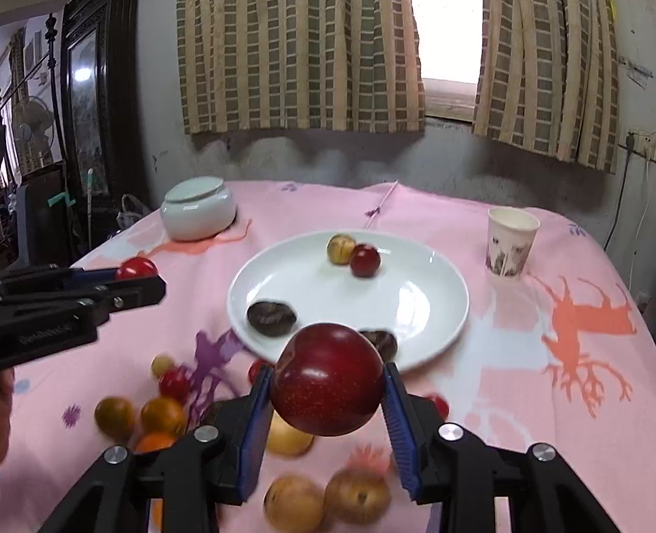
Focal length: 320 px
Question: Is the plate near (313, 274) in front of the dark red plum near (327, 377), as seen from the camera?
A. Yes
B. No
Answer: B. No

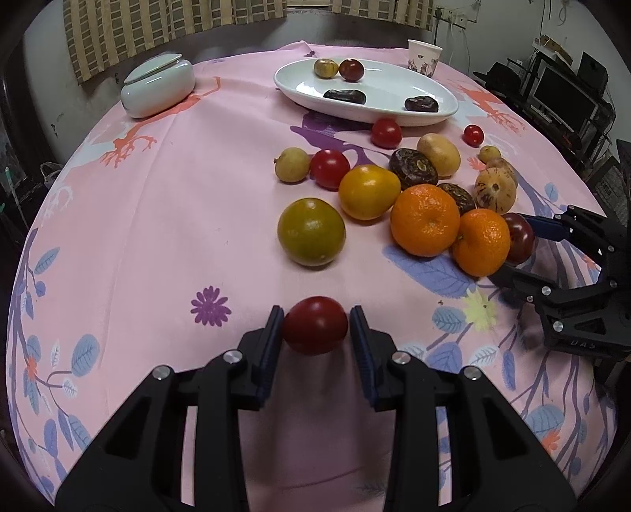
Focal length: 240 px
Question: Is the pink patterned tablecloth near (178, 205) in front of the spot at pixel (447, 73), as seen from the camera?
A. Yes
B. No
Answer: A. Yes

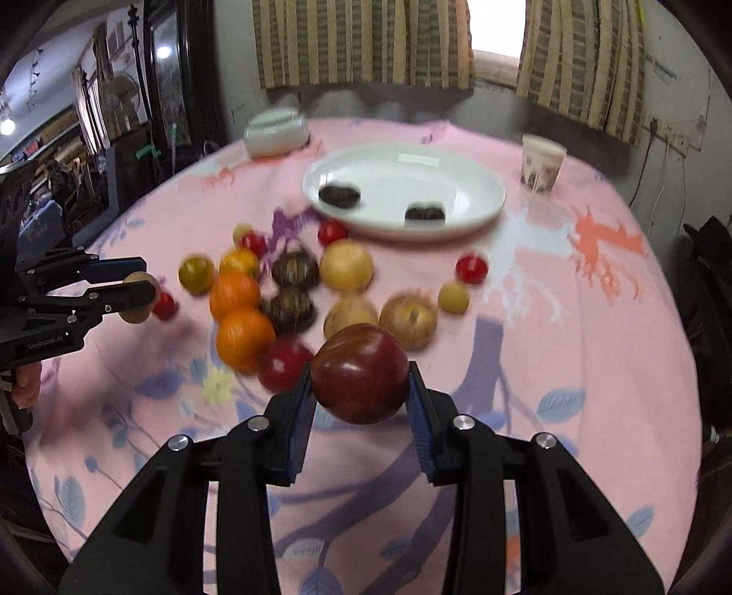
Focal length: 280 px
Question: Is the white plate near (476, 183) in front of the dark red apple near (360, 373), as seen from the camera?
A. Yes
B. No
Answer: B. No

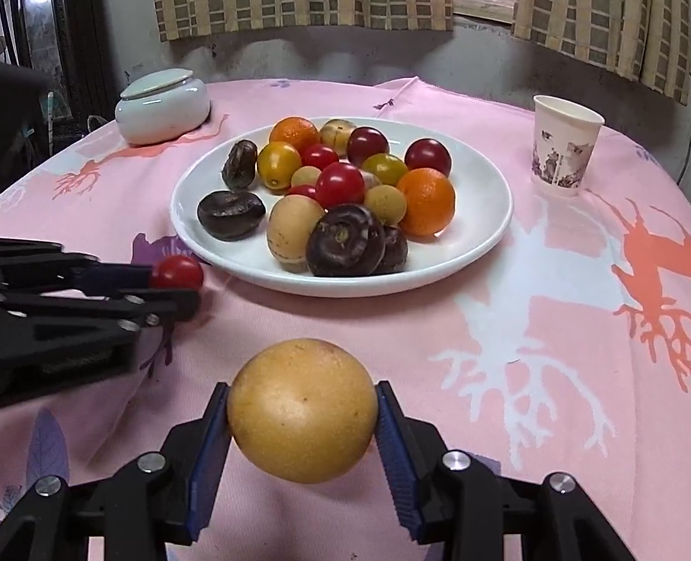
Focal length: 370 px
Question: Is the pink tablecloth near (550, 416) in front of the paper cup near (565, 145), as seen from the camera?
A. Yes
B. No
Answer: A. Yes

